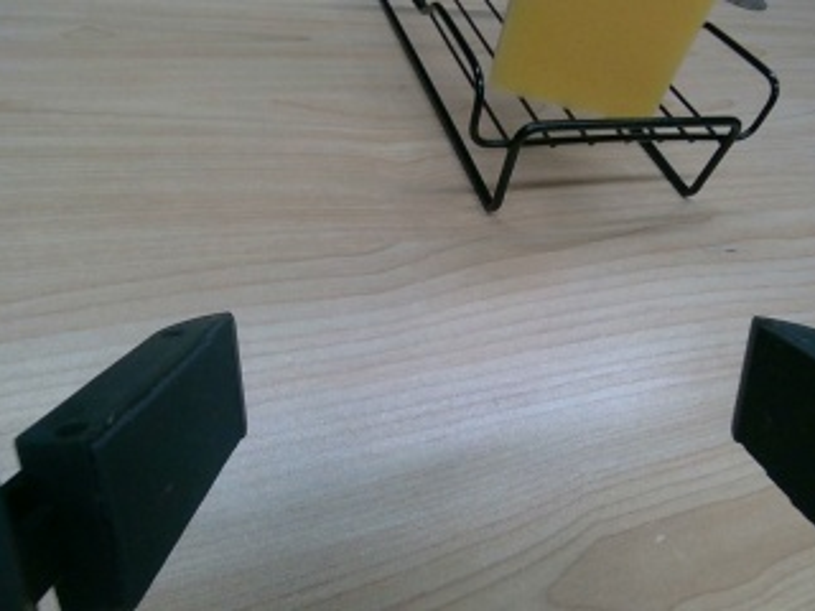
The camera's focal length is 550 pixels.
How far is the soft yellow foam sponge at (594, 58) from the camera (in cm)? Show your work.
True size ≈ 7.1 cm
Opposite edges: (495, 58), (683, 58)
Size in pixels = 683 - 495 = 188 px
Depth = focal length * true size / size in pixels = 550 * 7.1 / 188 = 20.8 cm
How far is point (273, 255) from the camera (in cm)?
19.9
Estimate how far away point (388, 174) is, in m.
0.238
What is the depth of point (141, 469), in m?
0.065
